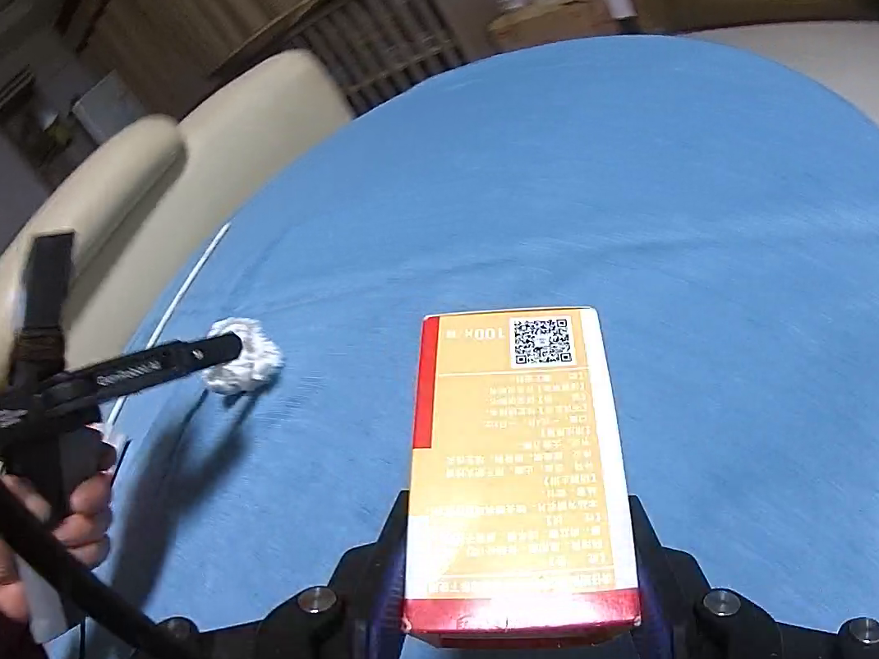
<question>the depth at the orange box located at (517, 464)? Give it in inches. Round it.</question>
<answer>About 4 in.</answer>
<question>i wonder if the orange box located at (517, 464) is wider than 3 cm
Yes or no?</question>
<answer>Yes</answer>
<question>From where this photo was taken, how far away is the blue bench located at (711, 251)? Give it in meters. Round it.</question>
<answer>0.20 m, roughly.</answer>
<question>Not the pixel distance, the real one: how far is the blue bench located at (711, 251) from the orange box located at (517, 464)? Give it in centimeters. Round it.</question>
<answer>~14 cm</answer>
